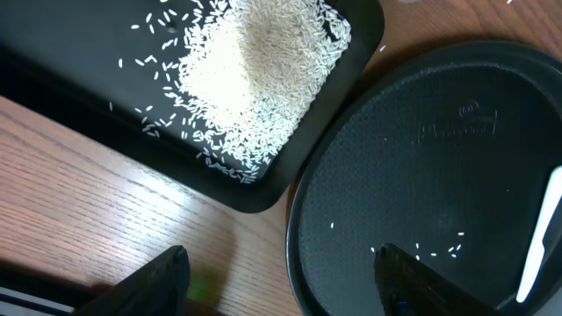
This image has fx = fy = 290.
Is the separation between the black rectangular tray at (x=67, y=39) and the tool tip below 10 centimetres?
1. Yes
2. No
2.
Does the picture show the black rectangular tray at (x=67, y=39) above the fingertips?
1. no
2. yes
2.
